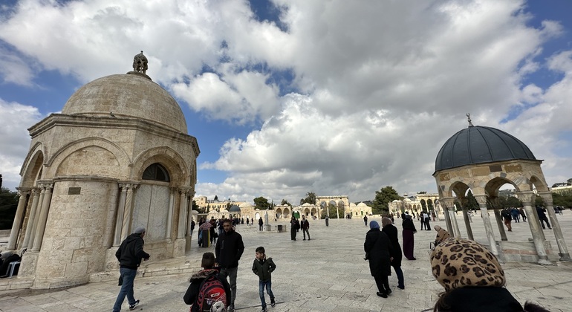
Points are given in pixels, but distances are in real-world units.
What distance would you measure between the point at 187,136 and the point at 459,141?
36.9ft

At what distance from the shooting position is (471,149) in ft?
28.7

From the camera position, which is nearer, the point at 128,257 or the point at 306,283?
the point at 128,257

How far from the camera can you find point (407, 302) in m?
4.71

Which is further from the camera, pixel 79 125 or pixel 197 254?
pixel 197 254

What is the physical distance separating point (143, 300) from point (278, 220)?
5336 centimetres

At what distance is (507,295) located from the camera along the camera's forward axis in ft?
4.25

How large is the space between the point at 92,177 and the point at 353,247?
1101cm

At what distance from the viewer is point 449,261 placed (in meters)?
1.53

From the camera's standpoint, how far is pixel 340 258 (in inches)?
355

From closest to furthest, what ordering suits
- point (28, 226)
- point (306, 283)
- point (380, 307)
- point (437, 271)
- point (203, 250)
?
point (437, 271)
point (380, 307)
point (306, 283)
point (28, 226)
point (203, 250)

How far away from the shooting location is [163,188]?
10.2 metres

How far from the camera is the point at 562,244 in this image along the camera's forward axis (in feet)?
24.5

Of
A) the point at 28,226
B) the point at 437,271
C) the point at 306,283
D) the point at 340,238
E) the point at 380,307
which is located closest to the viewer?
the point at 437,271

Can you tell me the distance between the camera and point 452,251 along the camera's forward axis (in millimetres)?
1578

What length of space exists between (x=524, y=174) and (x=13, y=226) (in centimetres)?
1912

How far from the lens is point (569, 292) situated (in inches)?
196

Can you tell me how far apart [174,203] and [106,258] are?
314 cm

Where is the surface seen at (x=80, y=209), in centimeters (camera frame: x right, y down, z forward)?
(-660, 173, 762)

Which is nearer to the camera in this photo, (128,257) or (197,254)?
(128,257)

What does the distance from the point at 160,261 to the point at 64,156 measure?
5042 millimetres

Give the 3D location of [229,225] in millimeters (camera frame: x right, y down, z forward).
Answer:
(-1121, 1388, 4738)

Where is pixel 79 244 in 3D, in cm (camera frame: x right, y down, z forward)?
(-646, 278, 743)
